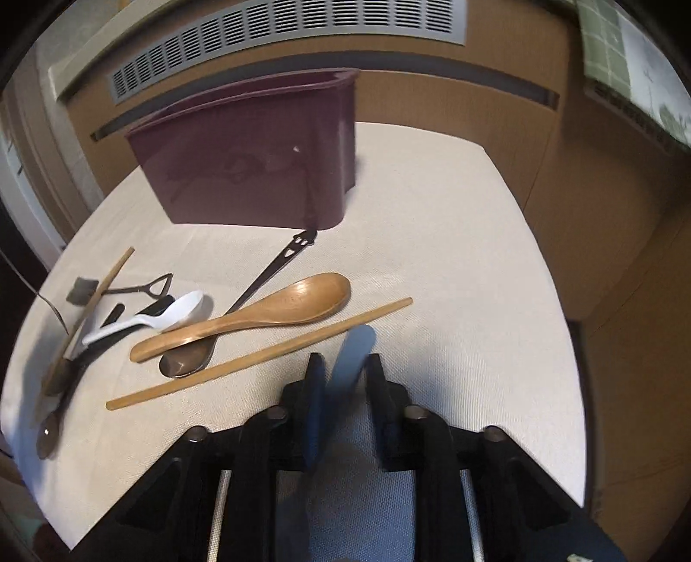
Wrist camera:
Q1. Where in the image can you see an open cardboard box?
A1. There isn't an open cardboard box in this view.

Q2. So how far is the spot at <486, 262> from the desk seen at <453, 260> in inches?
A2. Around 1.0 inches

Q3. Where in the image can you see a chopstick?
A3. <258, 355>

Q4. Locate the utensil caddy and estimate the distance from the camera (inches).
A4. <254, 160>, 5.8 inches

